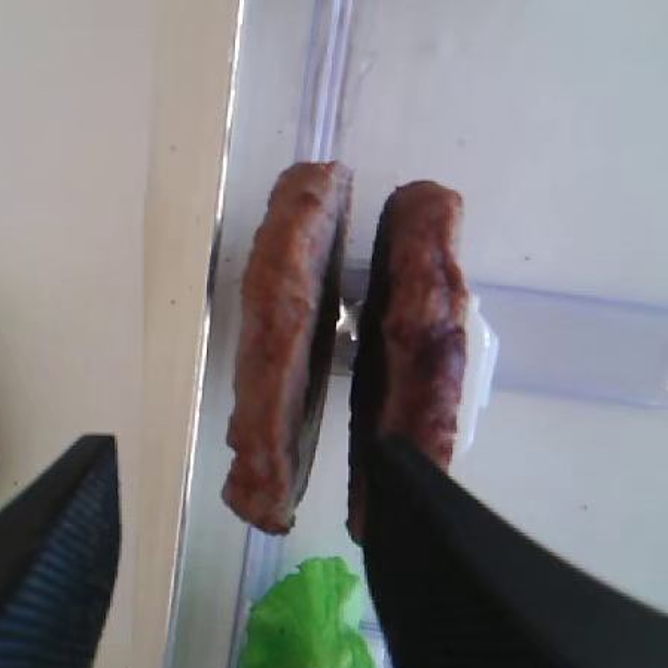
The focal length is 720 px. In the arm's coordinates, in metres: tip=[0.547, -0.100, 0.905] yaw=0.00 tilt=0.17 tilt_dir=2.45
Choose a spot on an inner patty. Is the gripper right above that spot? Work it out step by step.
Inner patty: pixel (284, 348)
Spot straight below the gripper: (258, 421)
Error right in the image ≈ 0.005 m
Error up in the image ≈ 0.016 m
Image right, in the arm's axes = (cos(yaw), sin(yaw)) = (cos(0.00), sin(0.00)) = (1.000, 0.000)
Image up, in the arm's axes = (-sin(yaw), cos(yaw)) = (0.000, 1.000)
Move = error right × image right + error up × image up = 0.005 × (1.000, 0.000) + 0.016 × (0.000, 1.000) = (0.005, 0.016) m
Goal = tip + move = (0.547, -0.100) + (0.005, 0.016) = (0.552, -0.084) m
Length of the move = √(0.005² + 0.016²) = 0.017 m
Lined up (within 0.02 m)? 0.017 < 0.02, so yes
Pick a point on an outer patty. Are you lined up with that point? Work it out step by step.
Outer patty: pixel (417, 342)
Spot straight below the gripper: (258, 421)
Error right in the image ≈ 0.031 m
Error up in the image ≈ 0.019 m
Image right, in the arm's axes = (cos(yaw), sin(yaw)) = (cos(0.00), sin(0.00)) = (1.000, 0.000)
Image up, in the arm's axes = (-sin(yaw), cos(yaw)) = (0.000, 1.000)
Move = error right × image right + error up × image up = 0.031 × (1.000, 0.000) + 0.019 × (0.000, 1.000) = (0.031, 0.019) m
Goal = tip + move = (0.547, -0.100) + (0.031, 0.019) = (0.578, -0.081) m
Length of the move = √(0.031² + 0.019²) = 0.036 m
Lined up (within 0.02 m)? 0.036 ≥ 0.02, so no
